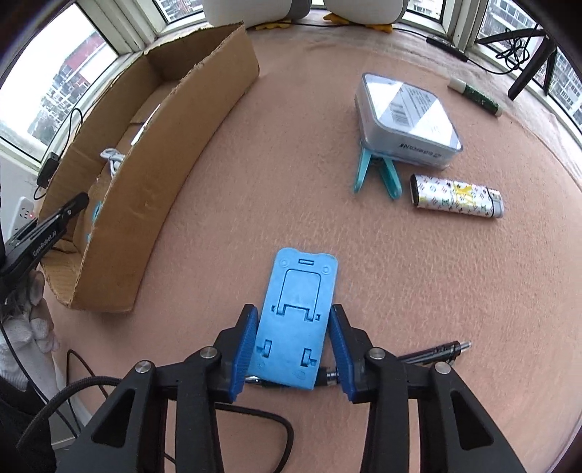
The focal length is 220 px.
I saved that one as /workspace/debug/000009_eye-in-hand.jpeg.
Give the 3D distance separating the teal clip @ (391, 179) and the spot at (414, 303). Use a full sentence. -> The actual distance between the teal clip @ (391, 179) and the spot at (414, 303) is close to 7.8 cm.
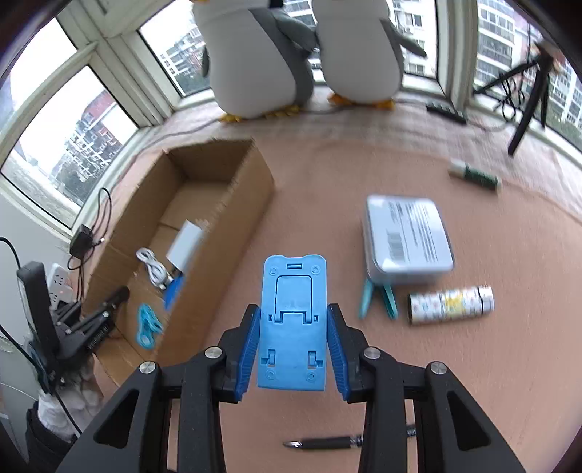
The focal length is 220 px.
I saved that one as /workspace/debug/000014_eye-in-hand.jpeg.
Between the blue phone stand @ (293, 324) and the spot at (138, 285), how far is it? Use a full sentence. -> The real-world distance between the spot at (138, 285) and the blue phone stand @ (293, 324) is approximately 24.0 cm.
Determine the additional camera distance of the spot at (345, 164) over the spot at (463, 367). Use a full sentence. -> How much farther the spot at (345, 164) is than the spot at (463, 367) from the camera: 11.2 cm.
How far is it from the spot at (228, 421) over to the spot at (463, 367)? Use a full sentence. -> Measured in 3D, the distance from the spot at (228, 421) to the spot at (463, 367) is 20.8 cm.
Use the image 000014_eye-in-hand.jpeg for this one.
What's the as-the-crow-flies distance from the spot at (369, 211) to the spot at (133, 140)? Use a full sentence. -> A string stretched from the spot at (369, 211) to the spot at (133, 140) would measure 66.3 cm.
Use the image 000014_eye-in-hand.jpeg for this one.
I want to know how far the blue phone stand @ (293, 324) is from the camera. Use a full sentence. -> Relative to the camera, the blue phone stand @ (293, 324) sits at a depth of 11.5 cm.
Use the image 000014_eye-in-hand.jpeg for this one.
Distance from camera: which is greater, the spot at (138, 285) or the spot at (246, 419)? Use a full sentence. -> Of the two, the spot at (138, 285) and the spot at (246, 419), the farther is the spot at (138, 285).
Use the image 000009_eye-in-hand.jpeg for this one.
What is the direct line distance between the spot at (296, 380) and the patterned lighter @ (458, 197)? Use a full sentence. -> The distance of the spot at (296, 380) from the patterned lighter @ (458, 197) is about 15.1 cm.
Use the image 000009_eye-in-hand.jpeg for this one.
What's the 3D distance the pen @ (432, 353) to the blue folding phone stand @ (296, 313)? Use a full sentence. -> The blue folding phone stand @ (296, 313) lies at a distance from the pen @ (432, 353) of about 8.8 cm.
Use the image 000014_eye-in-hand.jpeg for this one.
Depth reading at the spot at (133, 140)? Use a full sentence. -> The spot at (133, 140) is at a depth of 46.6 cm.
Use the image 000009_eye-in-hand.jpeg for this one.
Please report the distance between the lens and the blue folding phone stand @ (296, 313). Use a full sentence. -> The scene depth at the blue folding phone stand @ (296, 313) is 11.7 cm.
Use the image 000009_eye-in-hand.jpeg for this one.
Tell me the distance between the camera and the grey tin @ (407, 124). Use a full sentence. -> Along the camera's viewing axis, the grey tin @ (407, 124) is 10.7 cm out.
